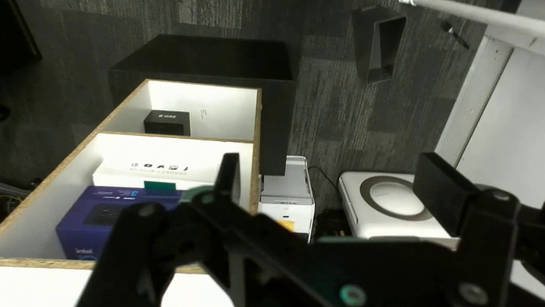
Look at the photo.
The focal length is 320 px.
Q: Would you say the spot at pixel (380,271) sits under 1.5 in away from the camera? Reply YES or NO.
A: NO.
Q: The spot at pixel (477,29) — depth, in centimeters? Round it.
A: 105 cm.
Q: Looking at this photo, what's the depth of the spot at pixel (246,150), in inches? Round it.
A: 22 in.
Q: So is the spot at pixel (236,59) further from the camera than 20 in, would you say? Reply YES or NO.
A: YES.
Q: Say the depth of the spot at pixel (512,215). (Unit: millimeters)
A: 110 mm.
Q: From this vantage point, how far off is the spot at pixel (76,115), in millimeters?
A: 1148 mm.
